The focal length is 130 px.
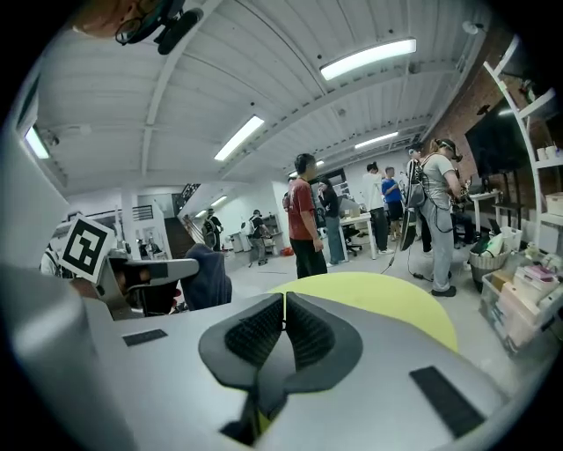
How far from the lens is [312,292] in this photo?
476 mm

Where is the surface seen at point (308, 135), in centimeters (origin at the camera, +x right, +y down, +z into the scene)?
(60.5, -236.6, 296.8)

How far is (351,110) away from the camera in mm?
2145

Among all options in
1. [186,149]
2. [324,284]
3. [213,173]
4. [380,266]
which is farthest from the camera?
[213,173]

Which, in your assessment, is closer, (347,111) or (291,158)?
(347,111)

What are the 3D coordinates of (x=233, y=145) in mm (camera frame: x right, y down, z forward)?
(-921, -1478, 2087)

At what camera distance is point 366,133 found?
3089 mm

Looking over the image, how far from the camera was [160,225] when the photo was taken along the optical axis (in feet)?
12.358

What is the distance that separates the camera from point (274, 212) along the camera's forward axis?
14.113ft

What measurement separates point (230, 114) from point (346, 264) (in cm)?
336.5

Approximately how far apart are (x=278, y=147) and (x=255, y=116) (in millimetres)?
1832

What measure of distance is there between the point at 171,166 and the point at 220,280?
387.0cm

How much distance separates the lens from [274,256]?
418.5 centimetres

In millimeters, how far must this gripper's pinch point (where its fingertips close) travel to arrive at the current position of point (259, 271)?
3294

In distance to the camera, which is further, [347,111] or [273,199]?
[273,199]

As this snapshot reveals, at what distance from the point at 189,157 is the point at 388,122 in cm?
528.0

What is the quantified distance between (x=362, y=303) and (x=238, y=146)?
352.3cm

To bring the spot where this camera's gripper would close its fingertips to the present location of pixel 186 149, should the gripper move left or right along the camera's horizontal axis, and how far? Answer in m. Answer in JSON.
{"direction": "left", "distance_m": 2.066}

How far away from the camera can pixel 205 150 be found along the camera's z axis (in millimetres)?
2480

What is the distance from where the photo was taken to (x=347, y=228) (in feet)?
8.529

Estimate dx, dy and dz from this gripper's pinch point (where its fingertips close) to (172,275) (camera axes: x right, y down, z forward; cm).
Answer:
(-14.4, 1.1, 3.6)

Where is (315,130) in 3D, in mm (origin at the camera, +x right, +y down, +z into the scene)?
(759, -2398, 2817)

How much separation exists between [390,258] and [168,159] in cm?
489.9

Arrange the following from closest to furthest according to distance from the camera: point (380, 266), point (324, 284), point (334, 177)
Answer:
1. point (324, 284)
2. point (380, 266)
3. point (334, 177)

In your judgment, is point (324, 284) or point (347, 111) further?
point (347, 111)

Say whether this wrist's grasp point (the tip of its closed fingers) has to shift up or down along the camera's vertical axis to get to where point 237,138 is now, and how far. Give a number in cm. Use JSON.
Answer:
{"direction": "up", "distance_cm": 155.6}

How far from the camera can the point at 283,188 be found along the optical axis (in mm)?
4608
